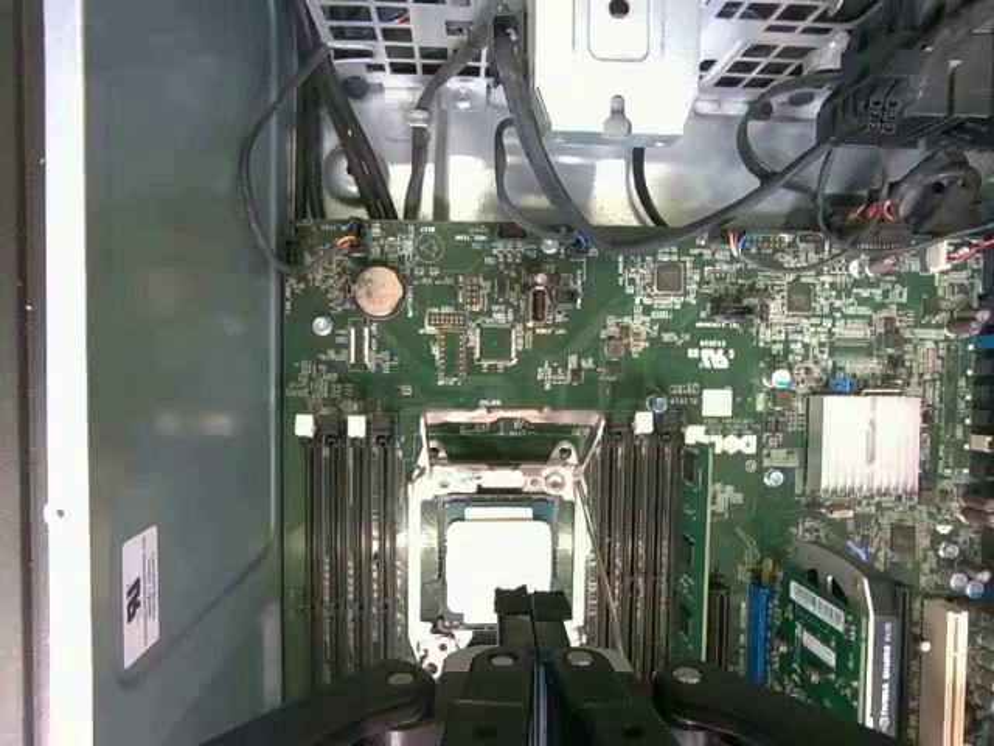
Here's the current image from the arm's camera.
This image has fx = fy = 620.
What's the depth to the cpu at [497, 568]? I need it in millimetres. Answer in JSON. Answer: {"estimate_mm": 257}
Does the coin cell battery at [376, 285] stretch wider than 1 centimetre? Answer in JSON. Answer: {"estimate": true}
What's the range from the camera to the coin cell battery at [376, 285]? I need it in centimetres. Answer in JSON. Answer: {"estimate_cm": 25.3}
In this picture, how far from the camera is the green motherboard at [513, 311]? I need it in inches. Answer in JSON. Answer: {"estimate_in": 10.3}
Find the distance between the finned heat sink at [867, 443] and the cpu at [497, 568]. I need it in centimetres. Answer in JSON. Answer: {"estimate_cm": 16.7}
